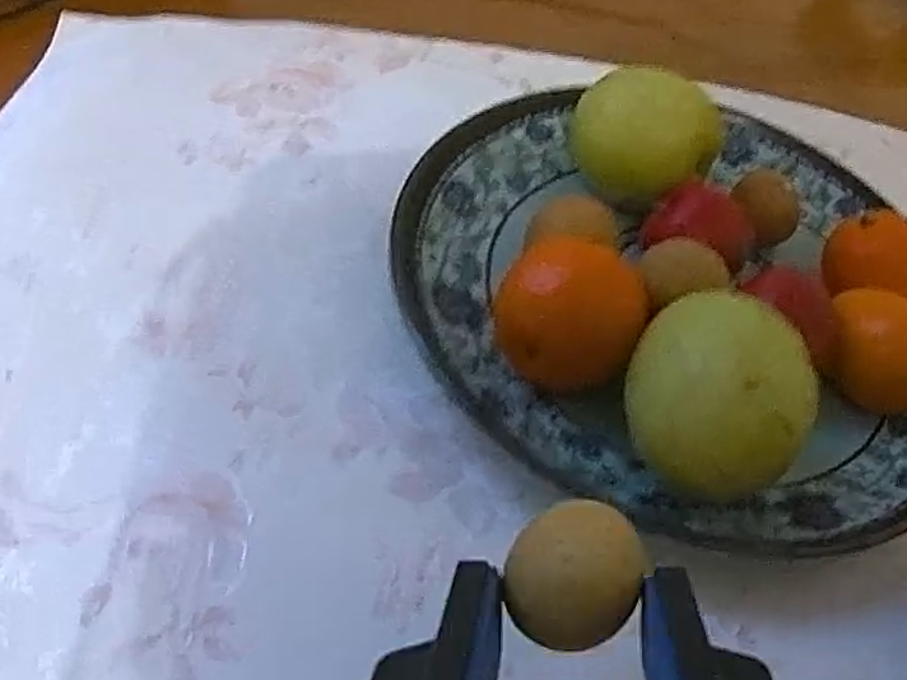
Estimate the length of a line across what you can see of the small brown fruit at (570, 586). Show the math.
Real span ≈ 2.4 cm
Endpoints: (550, 649), (599, 502)
Span in pixels = √((599 − 550)² + (649 − 502)²) = 155 px
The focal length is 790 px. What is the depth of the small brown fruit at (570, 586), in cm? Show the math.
Depth = focal length × real span / span in pixels = 790 × 2.4 / 155 = 12.2 cm
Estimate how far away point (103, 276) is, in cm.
18.7
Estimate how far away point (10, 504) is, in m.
0.144
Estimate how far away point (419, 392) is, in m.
0.188
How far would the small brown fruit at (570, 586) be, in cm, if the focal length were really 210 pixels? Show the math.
Depth = focal length × real span / span in pixels = 210 × 2.4 / 155 = 3.3 cm
